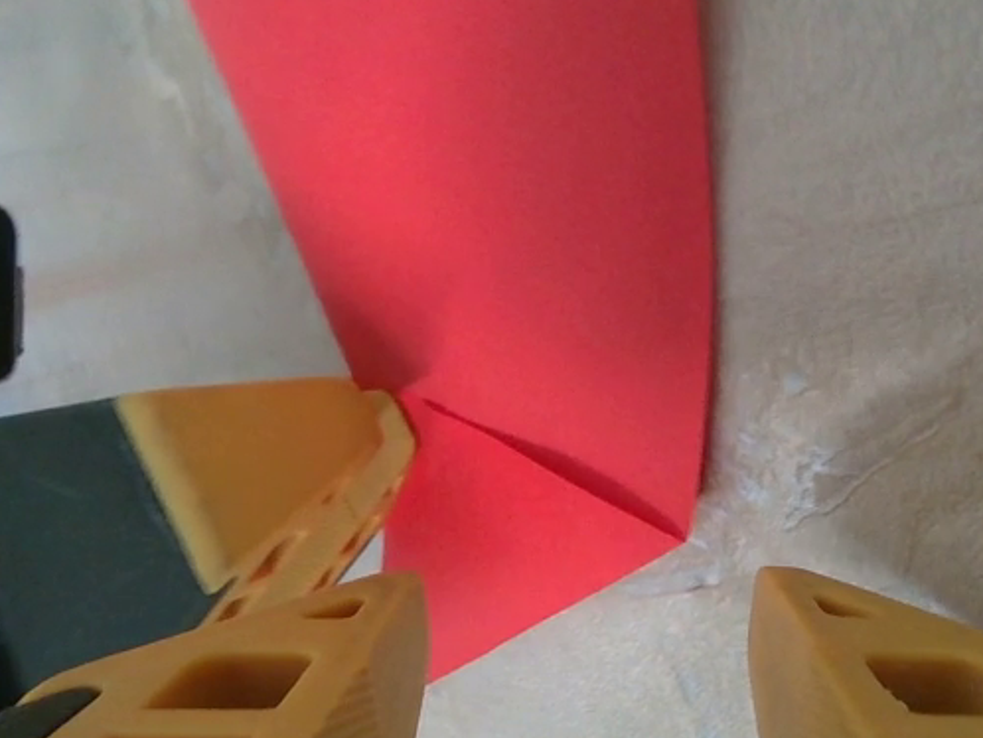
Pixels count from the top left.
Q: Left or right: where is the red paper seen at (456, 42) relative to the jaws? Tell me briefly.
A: Relative to my fingers, the red paper seen at (456, 42) is on my left.
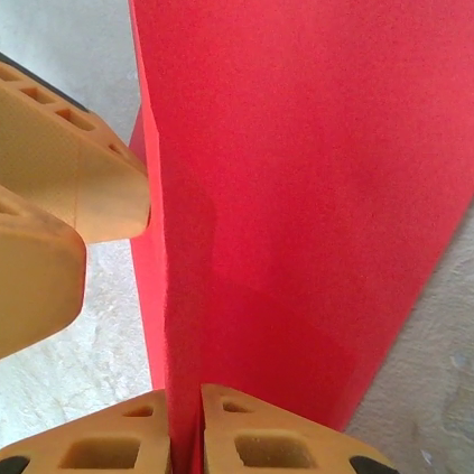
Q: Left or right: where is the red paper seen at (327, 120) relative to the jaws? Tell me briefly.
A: Relative to my fingers, the red paper seen at (327, 120) is on my right.
